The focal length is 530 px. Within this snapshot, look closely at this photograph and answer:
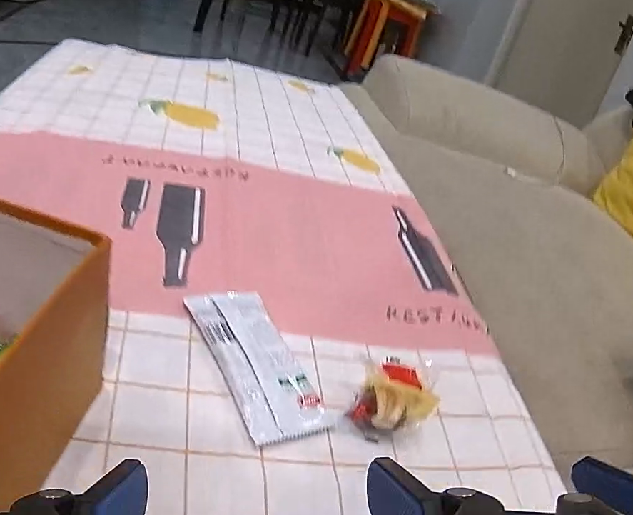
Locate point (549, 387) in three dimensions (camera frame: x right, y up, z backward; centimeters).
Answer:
(22.3, -11.4, -46.1)

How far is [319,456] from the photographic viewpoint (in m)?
0.319

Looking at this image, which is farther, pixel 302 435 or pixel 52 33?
pixel 52 33

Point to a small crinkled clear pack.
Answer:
(390,401)

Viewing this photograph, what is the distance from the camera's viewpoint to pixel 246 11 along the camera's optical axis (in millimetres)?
3927

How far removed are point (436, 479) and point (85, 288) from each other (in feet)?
0.833

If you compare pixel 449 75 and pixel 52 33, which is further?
pixel 52 33

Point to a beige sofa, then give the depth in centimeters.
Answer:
(539, 265), 66.0 centimeters

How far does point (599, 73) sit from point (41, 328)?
2997 mm

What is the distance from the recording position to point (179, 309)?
38.9cm

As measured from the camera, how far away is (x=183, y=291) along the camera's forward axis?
407 mm

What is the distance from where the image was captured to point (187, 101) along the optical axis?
29.58 inches

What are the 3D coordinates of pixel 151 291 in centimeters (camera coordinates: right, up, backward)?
(-12.6, -2.5, -39.6)

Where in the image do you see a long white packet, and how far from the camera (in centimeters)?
(254, 365), 34.8 centimeters

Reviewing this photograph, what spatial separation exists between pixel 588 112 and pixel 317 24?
1.863m

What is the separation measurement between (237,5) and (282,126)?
147.96 inches

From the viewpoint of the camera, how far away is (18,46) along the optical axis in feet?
6.633

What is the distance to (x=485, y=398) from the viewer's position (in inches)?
16.23

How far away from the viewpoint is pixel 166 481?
27.0 cm

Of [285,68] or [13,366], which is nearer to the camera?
[13,366]

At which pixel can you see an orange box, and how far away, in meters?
(26, 379), 0.190 meters
